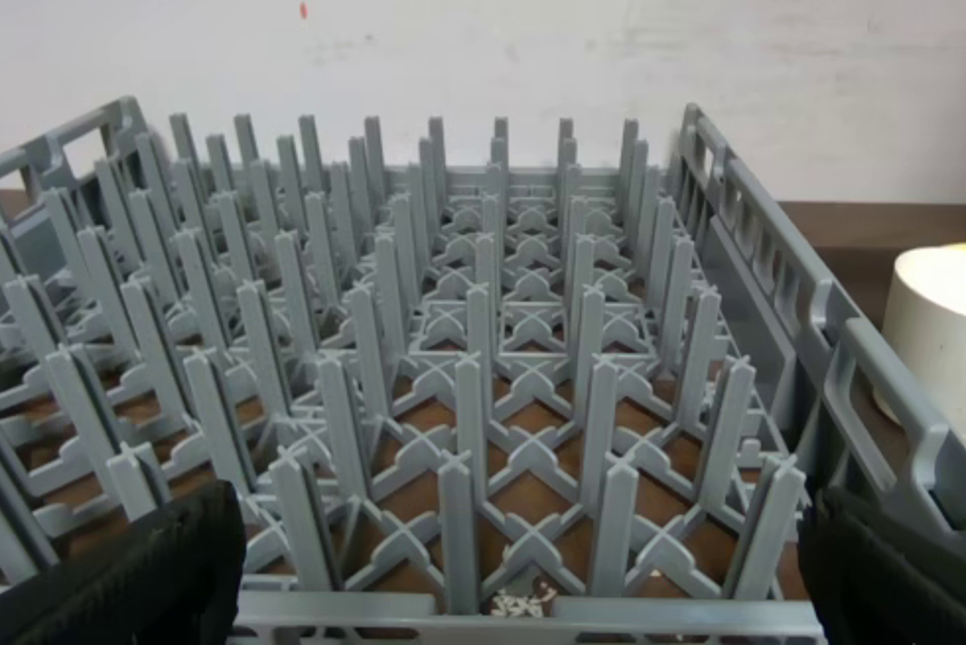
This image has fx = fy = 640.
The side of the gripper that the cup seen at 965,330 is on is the right.
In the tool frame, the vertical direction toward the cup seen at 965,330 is down.
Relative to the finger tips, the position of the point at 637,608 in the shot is lower.
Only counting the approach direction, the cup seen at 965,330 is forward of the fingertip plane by 185 millimeters.
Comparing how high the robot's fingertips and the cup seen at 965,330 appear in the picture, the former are lower.
